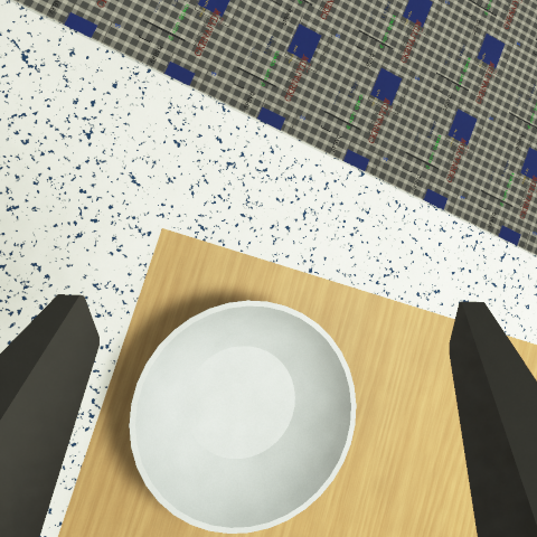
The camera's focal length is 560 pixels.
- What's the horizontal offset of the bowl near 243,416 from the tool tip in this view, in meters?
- Left: 0.036 m
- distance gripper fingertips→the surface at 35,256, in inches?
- 9.9 in
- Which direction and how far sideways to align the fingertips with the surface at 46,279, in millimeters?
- Left: 146 mm
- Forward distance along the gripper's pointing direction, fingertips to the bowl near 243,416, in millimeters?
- 111 mm
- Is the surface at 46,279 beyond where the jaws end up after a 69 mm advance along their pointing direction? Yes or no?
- Yes
